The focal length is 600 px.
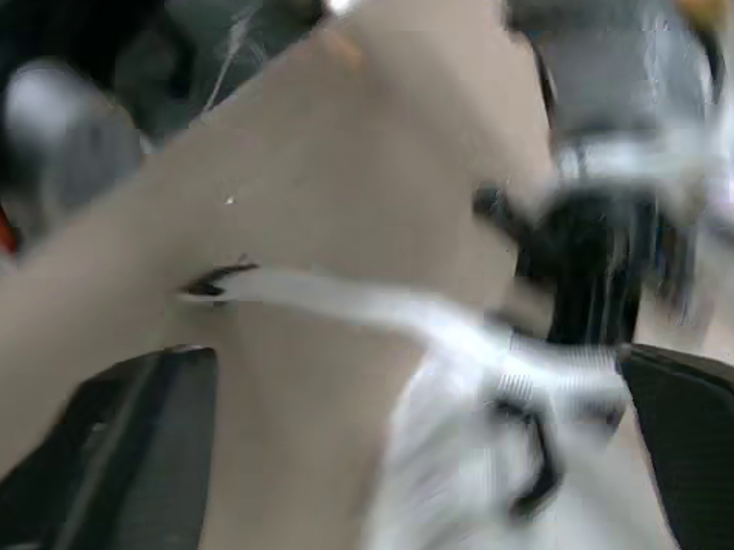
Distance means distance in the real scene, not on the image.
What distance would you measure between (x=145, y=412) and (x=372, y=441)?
131 millimetres

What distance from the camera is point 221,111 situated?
221mm

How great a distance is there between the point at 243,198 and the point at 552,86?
14.4 centimetres

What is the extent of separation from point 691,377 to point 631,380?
0.057ft

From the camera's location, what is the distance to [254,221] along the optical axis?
202 millimetres

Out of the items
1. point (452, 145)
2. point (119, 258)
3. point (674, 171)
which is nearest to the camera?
point (119, 258)

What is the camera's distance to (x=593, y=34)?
9.44 inches

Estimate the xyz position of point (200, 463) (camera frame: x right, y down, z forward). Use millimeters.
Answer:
(-24, 27, 85)

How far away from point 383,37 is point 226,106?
0.133 m

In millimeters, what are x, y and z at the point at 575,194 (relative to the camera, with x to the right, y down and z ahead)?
(74, -28, 214)

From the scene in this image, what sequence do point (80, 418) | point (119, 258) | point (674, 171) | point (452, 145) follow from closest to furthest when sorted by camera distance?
point (80, 418) → point (119, 258) → point (674, 171) → point (452, 145)

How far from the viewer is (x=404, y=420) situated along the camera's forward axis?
0.201m

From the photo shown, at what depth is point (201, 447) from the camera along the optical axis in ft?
0.283

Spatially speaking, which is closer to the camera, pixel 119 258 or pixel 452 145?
pixel 119 258

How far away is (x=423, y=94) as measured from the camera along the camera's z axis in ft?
1.053

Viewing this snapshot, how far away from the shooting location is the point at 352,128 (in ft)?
0.871

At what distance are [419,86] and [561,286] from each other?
156mm

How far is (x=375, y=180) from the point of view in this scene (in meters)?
0.257

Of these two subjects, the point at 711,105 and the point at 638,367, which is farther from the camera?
the point at 711,105

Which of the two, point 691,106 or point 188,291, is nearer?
point 188,291

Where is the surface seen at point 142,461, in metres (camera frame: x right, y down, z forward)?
(-0.025, 0.020, 0.064)

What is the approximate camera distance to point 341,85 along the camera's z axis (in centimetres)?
27.6

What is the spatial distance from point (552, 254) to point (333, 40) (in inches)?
6.06
